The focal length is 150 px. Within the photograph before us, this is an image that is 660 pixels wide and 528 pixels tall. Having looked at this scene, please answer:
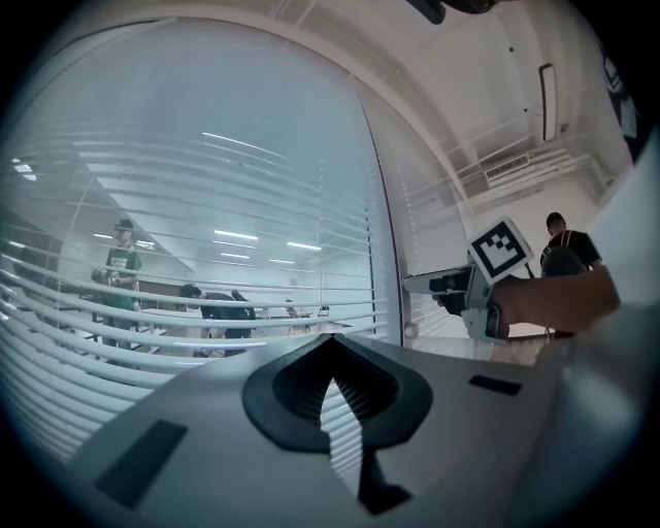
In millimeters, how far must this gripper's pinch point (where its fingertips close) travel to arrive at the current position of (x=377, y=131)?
621

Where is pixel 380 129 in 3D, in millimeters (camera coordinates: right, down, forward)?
(179, -482, 452)

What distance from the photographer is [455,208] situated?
945 mm

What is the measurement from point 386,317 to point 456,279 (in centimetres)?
13.1

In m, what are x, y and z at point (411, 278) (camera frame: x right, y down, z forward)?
(0.142, 0.030, 0.253)

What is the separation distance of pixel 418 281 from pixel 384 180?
0.26 m

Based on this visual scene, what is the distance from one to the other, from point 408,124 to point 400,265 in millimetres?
1182

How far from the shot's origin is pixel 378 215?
30.8cm

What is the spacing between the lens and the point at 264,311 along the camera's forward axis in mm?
166

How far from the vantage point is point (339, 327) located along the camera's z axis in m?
0.21

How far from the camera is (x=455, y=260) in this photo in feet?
2.06

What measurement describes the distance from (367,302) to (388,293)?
0.193 feet

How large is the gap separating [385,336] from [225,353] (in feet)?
0.78

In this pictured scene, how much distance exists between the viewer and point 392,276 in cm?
28.5

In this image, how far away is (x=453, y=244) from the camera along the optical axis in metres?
0.66

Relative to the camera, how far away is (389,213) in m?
0.32

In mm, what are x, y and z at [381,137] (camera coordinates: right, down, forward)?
(170, -420, 431)

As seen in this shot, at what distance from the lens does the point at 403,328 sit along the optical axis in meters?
0.27

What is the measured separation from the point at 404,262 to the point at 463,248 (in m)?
0.84
